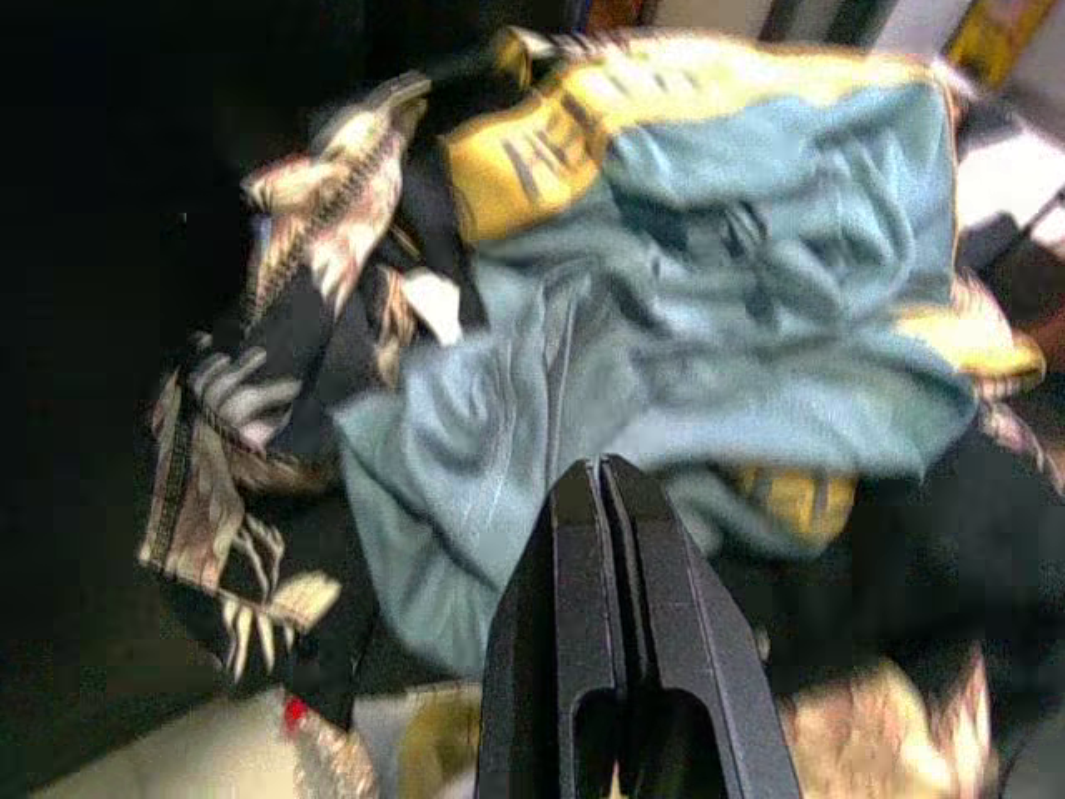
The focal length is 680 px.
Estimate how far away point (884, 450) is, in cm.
18.3
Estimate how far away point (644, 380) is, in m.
0.192
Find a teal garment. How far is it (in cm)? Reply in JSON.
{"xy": [693, 320], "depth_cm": 19.8}
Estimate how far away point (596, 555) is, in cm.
8.2
